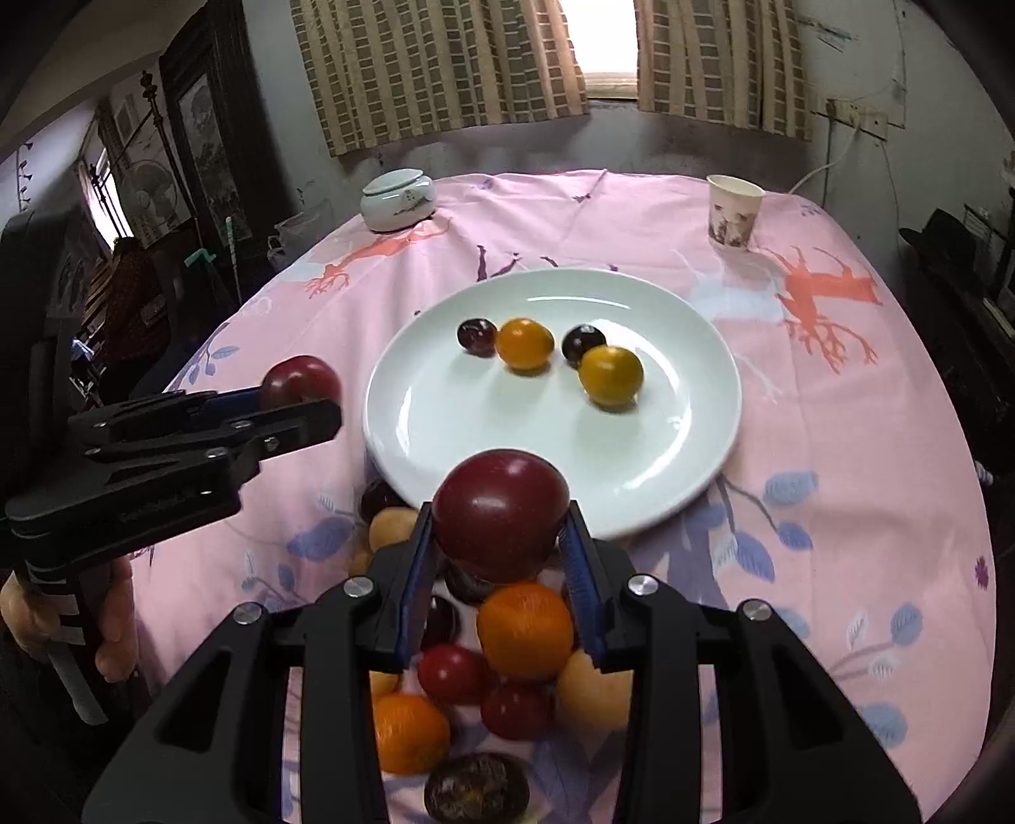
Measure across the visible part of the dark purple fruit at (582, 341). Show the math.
Actual size ~ 3.2 cm
Edges: (564, 357), (597, 329)
Apparent size = sqrt((597 - 564)**2 + (357 - 329)**2) = 43 px
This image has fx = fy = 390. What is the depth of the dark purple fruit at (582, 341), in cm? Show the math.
Distance from the camera = focal length * actual size / apparent size = 390 * 3.2 / 43 = 29.0 cm
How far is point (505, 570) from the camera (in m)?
0.105
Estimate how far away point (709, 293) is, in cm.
32.8
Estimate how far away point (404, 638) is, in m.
0.067
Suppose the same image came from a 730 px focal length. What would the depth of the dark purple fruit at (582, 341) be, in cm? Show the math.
Distance from the camera = focal length * actual size / apparent size = 730 * 3.2 / 43 = 54.3 cm
